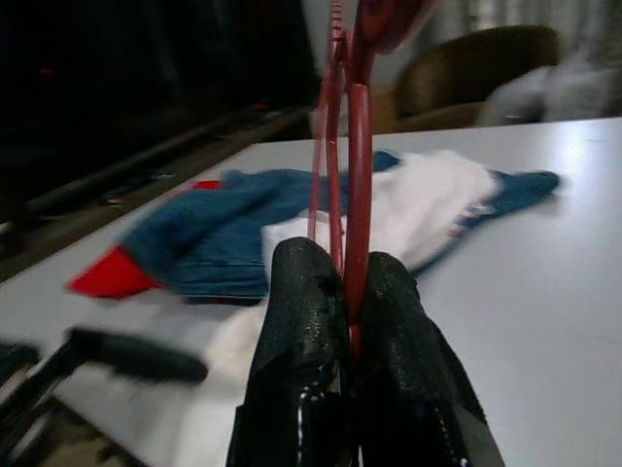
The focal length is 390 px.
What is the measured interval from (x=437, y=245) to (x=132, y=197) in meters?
0.99

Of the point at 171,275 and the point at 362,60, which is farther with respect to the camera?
the point at 171,275

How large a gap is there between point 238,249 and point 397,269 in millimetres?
315

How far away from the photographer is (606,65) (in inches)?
41.60

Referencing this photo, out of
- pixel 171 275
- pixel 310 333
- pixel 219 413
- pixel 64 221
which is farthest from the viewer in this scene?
pixel 64 221

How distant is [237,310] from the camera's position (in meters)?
0.38

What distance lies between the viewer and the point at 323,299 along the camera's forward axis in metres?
0.07

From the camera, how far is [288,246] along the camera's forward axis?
8.9cm

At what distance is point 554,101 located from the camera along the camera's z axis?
106.1cm

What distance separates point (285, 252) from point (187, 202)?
33.3 cm

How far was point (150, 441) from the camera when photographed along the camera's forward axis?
0.28 meters

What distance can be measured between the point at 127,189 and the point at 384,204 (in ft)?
3.30

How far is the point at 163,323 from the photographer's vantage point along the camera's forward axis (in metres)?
0.40

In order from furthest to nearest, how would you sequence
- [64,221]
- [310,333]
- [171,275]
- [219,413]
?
[64,221]
[171,275]
[219,413]
[310,333]

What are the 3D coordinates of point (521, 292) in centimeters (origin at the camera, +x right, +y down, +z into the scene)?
(17.0, 5.2, 32.2)

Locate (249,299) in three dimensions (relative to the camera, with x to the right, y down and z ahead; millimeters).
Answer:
(-65, 70, 393)

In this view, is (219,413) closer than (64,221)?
Yes

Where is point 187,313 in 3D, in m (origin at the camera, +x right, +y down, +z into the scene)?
(-0.131, 0.087, 0.404)

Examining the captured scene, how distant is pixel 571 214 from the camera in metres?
0.40

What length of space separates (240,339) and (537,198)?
1.109 ft

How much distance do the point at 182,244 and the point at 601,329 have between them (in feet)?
1.16

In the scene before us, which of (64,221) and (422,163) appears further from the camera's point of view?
(64,221)

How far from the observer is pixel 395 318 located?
67 mm
